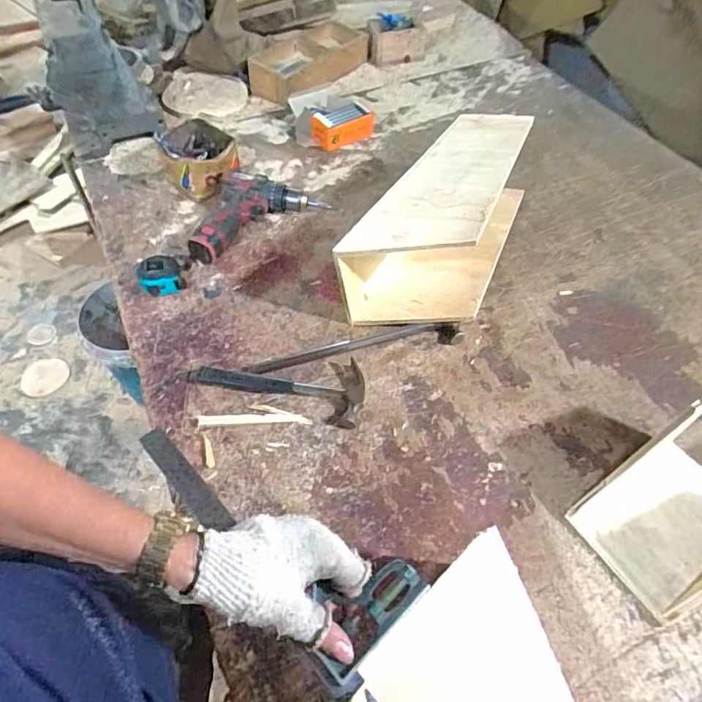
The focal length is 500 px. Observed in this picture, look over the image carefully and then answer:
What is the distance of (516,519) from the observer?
57.4 cm

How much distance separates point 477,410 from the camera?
2.136 ft

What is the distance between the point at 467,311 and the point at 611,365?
20.6cm

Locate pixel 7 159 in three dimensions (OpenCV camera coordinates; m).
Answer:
(-1.416, -0.792, 2.082)

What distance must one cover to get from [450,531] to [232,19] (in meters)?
1.082

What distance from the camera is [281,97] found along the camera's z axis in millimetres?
1082

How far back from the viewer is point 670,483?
57.4 cm

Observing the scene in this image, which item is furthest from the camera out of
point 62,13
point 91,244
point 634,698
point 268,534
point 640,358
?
point 91,244

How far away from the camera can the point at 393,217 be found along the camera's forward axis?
659mm

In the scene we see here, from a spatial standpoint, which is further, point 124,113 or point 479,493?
point 124,113

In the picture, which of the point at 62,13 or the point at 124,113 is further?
the point at 62,13

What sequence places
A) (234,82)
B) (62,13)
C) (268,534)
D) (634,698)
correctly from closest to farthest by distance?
1. (268,534)
2. (634,698)
3. (234,82)
4. (62,13)

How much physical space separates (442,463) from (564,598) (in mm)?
186

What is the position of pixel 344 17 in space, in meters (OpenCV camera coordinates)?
(-0.015, -0.800, 1.210)

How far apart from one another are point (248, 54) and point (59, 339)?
105.6cm

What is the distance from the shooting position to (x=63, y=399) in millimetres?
1499

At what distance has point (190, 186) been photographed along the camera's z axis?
2.931ft

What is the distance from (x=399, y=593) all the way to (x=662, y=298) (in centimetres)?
59.9

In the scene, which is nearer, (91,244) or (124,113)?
(124,113)

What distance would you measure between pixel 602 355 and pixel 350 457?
0.373 meters

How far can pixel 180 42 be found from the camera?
1.084 m

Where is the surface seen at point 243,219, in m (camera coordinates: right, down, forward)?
(-0.181, -0.223, 0.851)

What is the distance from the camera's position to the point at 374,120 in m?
0.956
